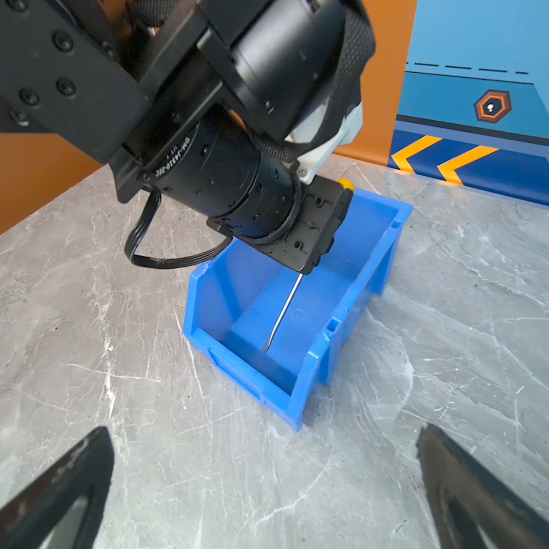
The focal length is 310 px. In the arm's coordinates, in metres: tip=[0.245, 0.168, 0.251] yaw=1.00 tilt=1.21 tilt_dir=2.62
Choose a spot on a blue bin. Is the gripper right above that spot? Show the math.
Blue bin: at (240, 287)
Going straight down, the gripper lands at: (299, 520)
Offset right in the image ≈ -0.054 m
Offset up in the image ≈ 0.212 m
Image right, in the arm's axes = (cos(yaw), sin(yaw)) = (cos(1.00), sin(1.00)) = (0.540, 0.841)
Image up, in the arm's axes = (-sin(yaw), cos(yaw)) = (-0.841, 0.540)
Move = offset right × image right + offset up × image up = -0.054 × (0.540, 0.841) + 0.212 × (-0.841, 0.540) = (-0.207, 0.069) m
Target = tip + move = (0.245, 0.168) + (-0.207, 0.069) = (0.038, 0.237) m
Length of the move = √((-0.207)² + 0.069²) = 0.218 m
Lined up (within 0.02 m)? 0.218 ≥ 0.02, so no
